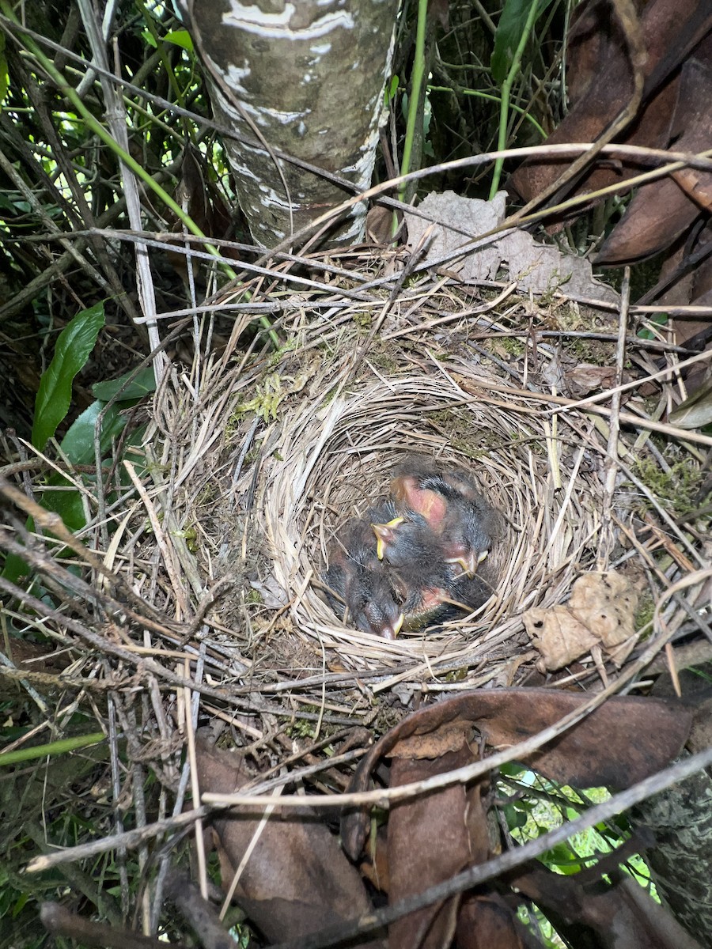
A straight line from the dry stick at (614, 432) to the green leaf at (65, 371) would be 154 millimeters long.
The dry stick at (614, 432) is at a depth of 168 millimeters.
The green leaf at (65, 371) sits 185 millimeters from the camera.
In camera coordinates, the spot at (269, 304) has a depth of 178 millimeters.
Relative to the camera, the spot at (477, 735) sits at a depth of 153 millimeters.
